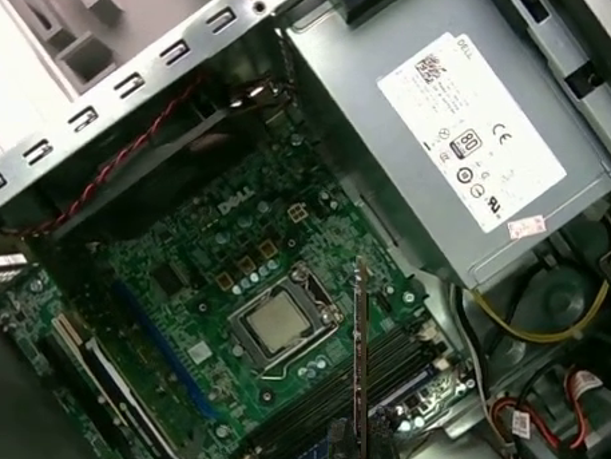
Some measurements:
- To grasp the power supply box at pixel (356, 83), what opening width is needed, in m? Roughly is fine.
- 0.08 m
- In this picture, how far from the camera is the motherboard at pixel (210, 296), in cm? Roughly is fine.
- 36 cm
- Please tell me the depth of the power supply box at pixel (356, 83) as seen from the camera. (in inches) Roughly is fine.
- 9 in
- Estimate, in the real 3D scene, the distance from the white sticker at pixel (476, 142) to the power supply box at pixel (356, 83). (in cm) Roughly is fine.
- 6 cm
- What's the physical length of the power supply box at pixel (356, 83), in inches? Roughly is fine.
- 5 in
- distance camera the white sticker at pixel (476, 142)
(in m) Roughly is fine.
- 0.22 m
